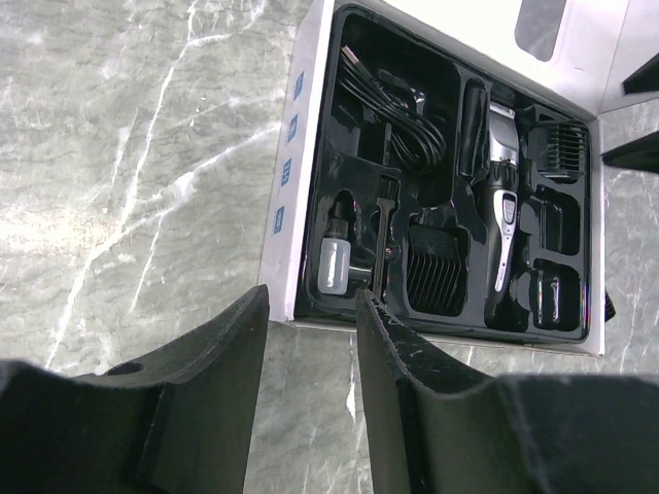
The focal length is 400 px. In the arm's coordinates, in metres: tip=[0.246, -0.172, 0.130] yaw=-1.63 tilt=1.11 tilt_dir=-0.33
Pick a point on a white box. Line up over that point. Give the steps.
White box: at (291, 185)
Spot straight below the gripper: (230, 303)
Error right in the image ~ 0.019 m
Error up in the image ~ 0.066 m
Image right, in the arm's axes = (cos(yaw), sin(yaw)) = (cos(-1.63), sin(-1.63)) = (-0.059, -0.998)
Image up, in the arm's axes = (-sin(yaw), cos(yaw)) = (0.998, -0.059)
Move = error right * image right + error up * image up = 0.019 * (-0.059, -0.998) + 0.066 * (0.998, -0.059) = (0.065, -0.023) m
Target = tip + move = (0.246, -0.172) + (0.065, -0.023) = (0.311, -0.195) m
Length of the move = sqrt(0.065**2 + (-0.023)**2) = 0.069 m
Already lined up (within 0.02 m)? 0.069 >= 0.02, so no
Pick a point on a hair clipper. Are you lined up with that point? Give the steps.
Hair clipper: at (501, 211)
Spot straight below the gripper: (230, 303)
Error right in the image ~ 0.184 m
Error up in the image ~ 0.072 m
Image right, in the arm's axes = (cos(yaw), sin(yaw)) = (cos(-1.63), sin(-1.63)) = (-0.059, -0.998)
Image up, in the arm's axes = (-sin(yaw), cos(yaw)) = (0.998, -0.059)
Move = error right * image right + error up * image up = 0.184 * (-0.059, -0.998) + 0.072 * (0.998, -0.059) = (0.061, -0.188) m
Target = tip + move = (0.246, -0.172) + (0.061, -0.188) = (0.307, -0.360) m
Length of the move = sqrt(0.061**2 + (-0.188)**2) = 0.198 m
Lined up (within 0.02 m)? 0.198 >= 0.02, so no
